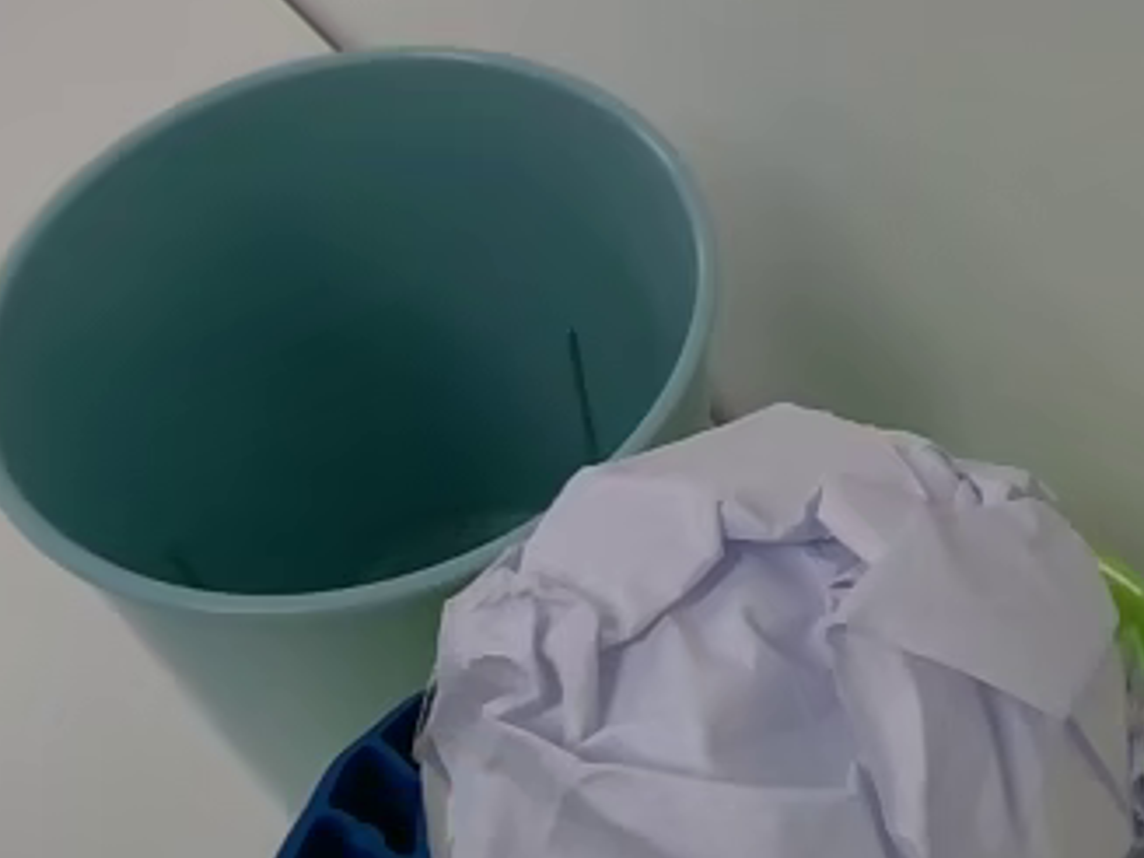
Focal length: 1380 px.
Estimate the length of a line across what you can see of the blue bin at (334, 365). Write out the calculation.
Actual size ≈ 16.6 cm
Opposite edges: (29, 538), (642, 127)
Size in pixels = √((642 - 29)² + (538 - 127)²) = 738 px
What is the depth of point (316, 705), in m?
0.296
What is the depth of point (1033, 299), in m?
0.366
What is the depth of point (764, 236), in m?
0.466
